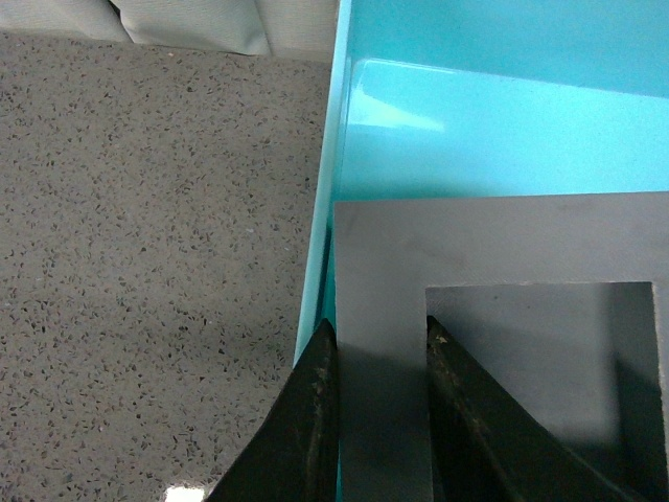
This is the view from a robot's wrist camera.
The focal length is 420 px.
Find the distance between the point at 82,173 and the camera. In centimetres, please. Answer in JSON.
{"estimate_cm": 22}
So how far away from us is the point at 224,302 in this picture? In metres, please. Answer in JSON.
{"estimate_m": 0.21}
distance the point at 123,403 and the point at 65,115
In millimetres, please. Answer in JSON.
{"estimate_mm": 160}
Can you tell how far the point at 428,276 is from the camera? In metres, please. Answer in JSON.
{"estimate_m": 0.09}
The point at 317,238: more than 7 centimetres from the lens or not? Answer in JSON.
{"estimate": true}
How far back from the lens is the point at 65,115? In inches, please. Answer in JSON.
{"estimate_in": 9}
